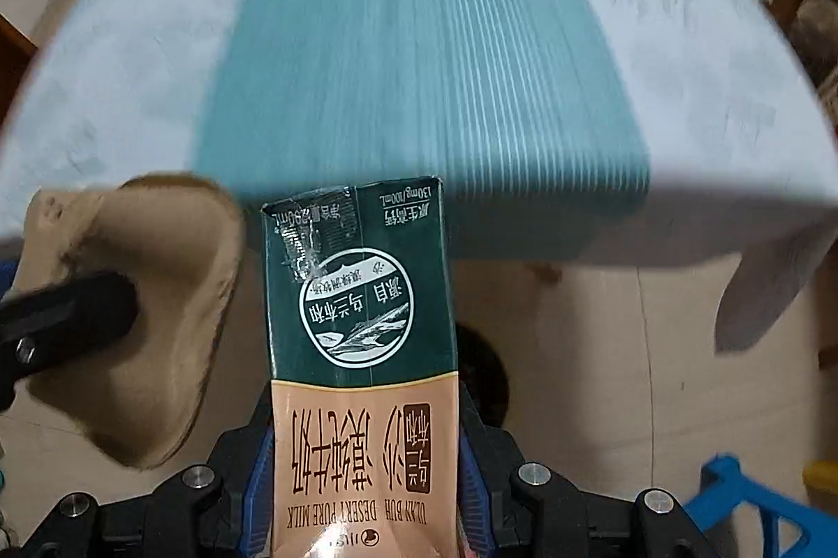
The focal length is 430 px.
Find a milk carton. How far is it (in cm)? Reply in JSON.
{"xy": [361, 370], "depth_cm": 9.0}
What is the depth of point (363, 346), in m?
0.090
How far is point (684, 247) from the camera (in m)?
0.177
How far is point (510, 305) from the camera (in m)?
0.808
